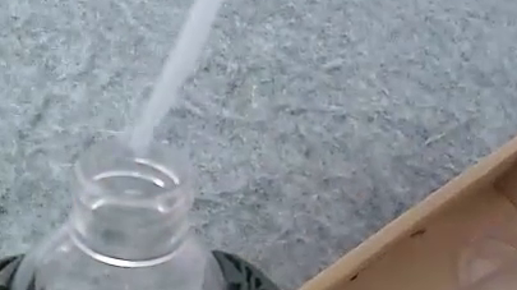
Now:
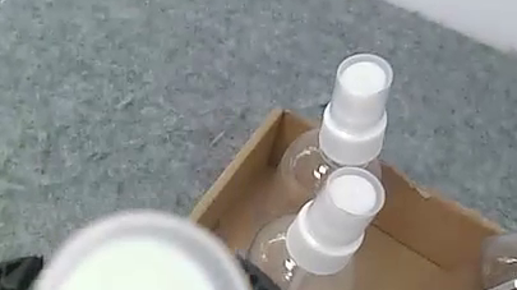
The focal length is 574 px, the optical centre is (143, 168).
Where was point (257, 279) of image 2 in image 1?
on the gripper
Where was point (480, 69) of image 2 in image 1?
out of view
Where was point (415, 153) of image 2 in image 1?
out of view
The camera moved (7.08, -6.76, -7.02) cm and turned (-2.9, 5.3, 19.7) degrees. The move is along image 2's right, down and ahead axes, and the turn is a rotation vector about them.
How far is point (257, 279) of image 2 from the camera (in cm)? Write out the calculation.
Same point in image 1: it moves with the camera, so can't triangulate
Depth ≈ 11.5 cm
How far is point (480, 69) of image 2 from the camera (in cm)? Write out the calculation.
Same point in image 1: out of view, so can't triangulate
Depth ≈ 49.1 cm
